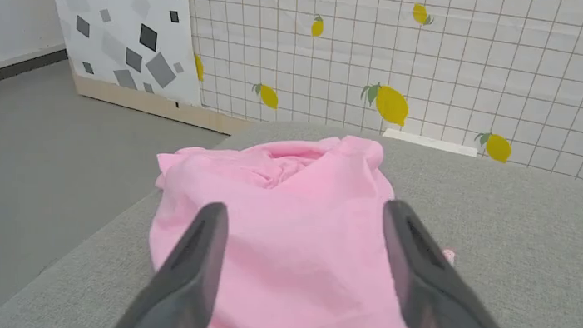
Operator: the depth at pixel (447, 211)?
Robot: 370 millimeters
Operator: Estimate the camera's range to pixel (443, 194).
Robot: 396 millimeters
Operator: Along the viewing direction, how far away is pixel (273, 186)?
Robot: 310 millimeters
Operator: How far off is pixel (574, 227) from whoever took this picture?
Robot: 355 millimeters
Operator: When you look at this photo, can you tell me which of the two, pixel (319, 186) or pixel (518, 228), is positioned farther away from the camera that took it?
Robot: pixel (518, 228)
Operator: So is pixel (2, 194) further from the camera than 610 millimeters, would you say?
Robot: yes
